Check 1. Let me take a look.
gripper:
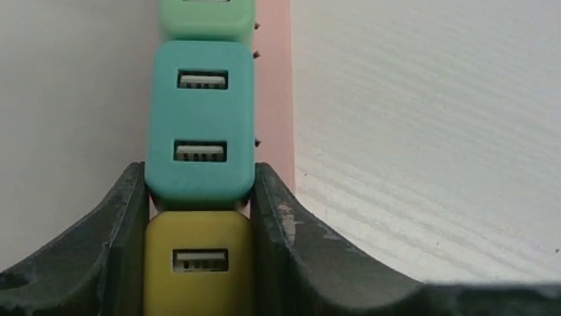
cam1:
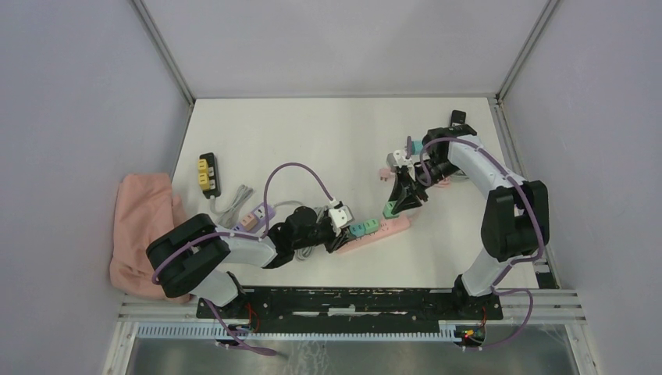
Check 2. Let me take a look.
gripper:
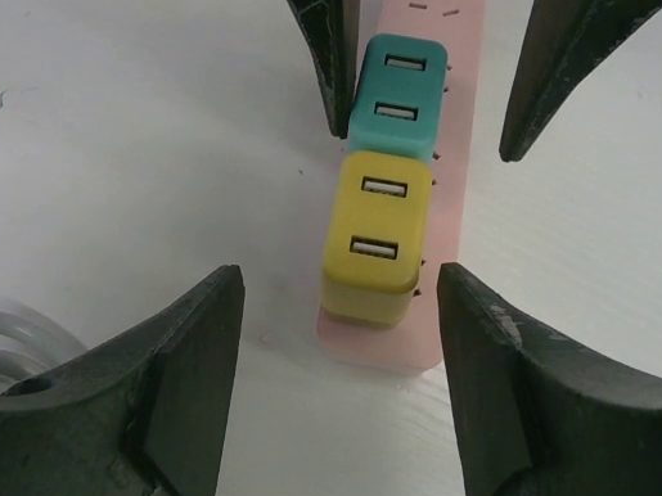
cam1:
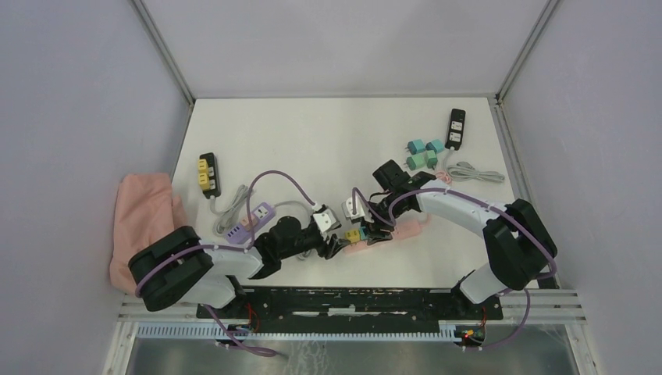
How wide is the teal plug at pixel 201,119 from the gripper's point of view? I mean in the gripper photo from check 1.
I'd say 2.4 cm.
